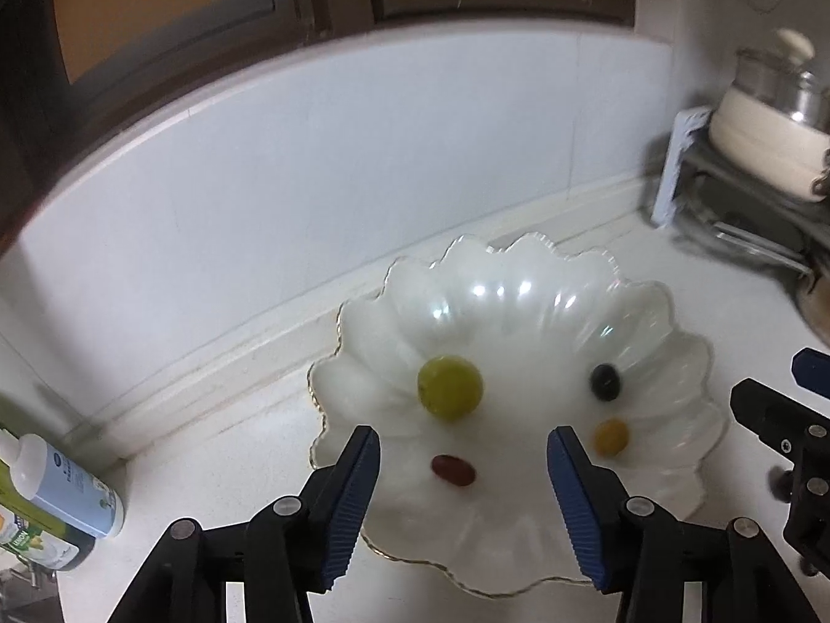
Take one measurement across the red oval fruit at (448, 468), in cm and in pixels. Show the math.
Actual size ~ 3.3 cm
Edge pixels: (431, 461), (475, 480)
Size in the image = sqrt((475 - 431)**2 + (480 - 461)**2) = 48 px
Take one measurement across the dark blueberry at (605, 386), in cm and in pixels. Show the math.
Actual size ~ 3.0 cm
Edge pixels: (605, 363), (605, 402)
Size in the image = 402 - 363 = 39 px
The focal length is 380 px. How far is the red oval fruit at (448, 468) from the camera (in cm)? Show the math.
Depth = focal length * actual size / size in the image = 380 * 3.3 / 48 = 26.1 cm
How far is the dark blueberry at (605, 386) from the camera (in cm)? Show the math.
Depth = focal length * actual size / size in the image = 380 * 3.0 / 39 = 29.2 cm
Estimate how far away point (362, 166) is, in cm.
26.6
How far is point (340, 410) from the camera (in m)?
0.247
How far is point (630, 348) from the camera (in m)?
0.291
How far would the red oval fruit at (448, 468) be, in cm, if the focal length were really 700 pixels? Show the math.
Depth = focal length * actual size / size in the image = 700 * 3.3 / 48 = 48.1 cm
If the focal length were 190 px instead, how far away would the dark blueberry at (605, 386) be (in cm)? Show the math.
Depth = focal length * actual size / size in the image = 190 * 3.0 / 39 = 14.6 cm
